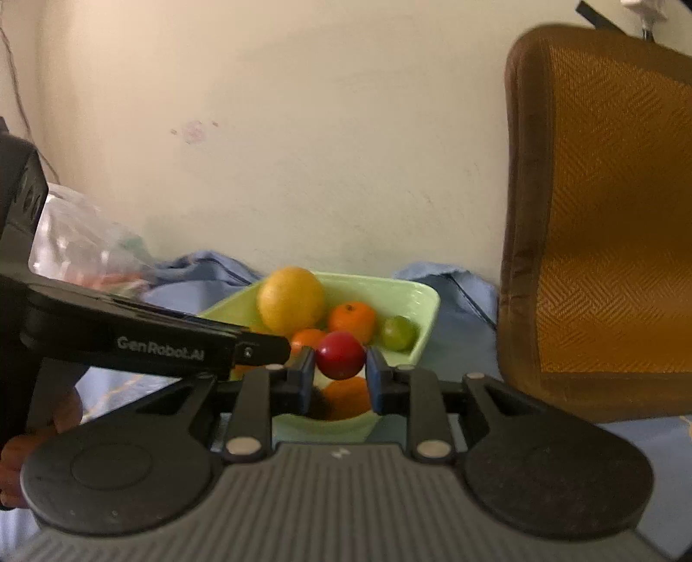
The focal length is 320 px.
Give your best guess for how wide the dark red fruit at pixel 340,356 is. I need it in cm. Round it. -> 2
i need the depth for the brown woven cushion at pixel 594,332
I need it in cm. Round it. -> 21
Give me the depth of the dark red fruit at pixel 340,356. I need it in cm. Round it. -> 14
